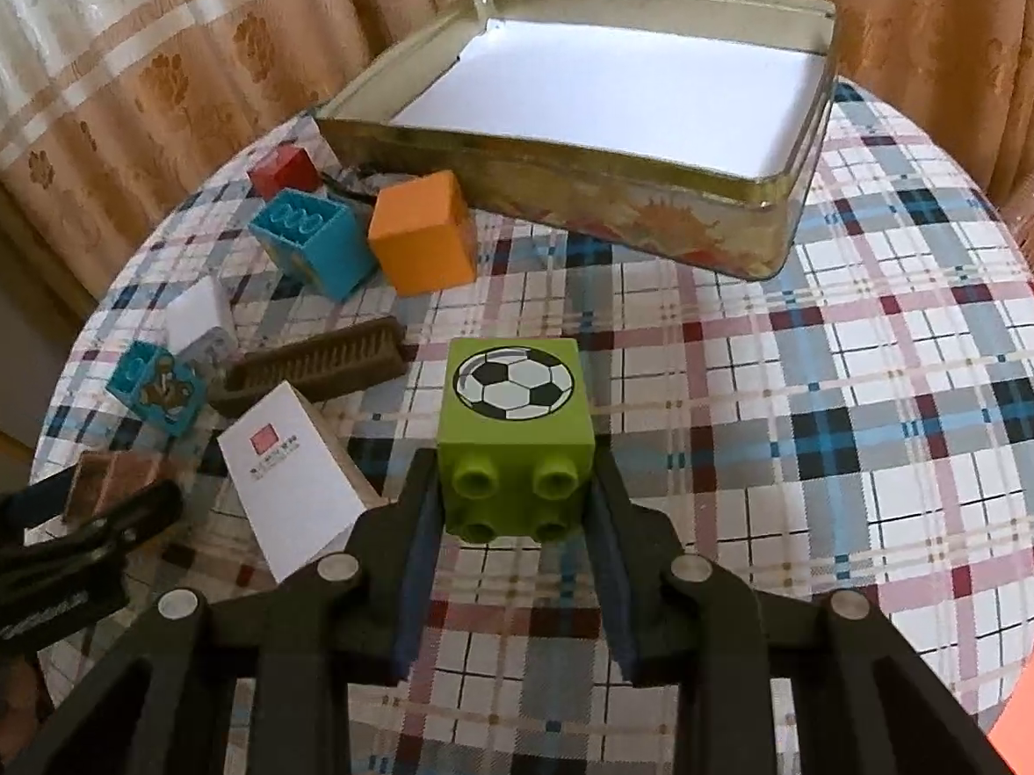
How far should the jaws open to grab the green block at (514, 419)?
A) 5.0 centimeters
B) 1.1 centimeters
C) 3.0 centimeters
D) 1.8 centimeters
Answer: C) 3.0 centimeters
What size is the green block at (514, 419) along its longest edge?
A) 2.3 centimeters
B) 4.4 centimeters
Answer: B) 4.4 centimeters
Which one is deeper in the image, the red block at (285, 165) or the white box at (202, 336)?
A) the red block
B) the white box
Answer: A) the red block
